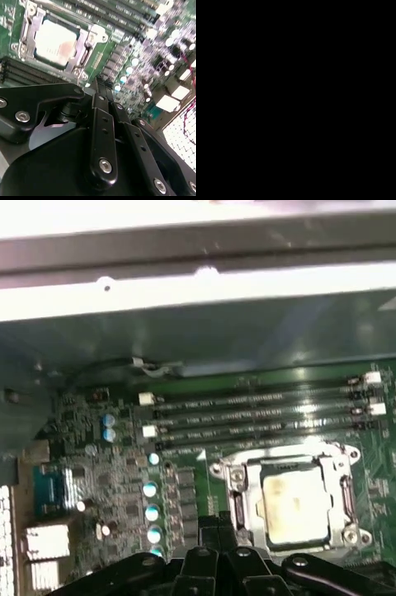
Camera-to-cpu at (x=56, y=38) range?

Roughly 0.178 m from the viewpoint.

Camera-to-spot at pixel (x=61, y=67) range?

Roughly 0.201 m from the viewpoint.

Camera-to-spot at pixel (x=69, y=170) range?

Roughly 0.061 m from the viewpoint.

Camera-to-spot at pixel (x=140, y=125) range?

Roughly 0.116 m from the viewpoint.

Camera-to-spot at pixel (x=89, y=126) range?

Roughly 0.089 m from the viewpoint.

Camera-to-spot at pixel (x=75, y=14) range?

Roughly 0.168 m from the viewpoint.

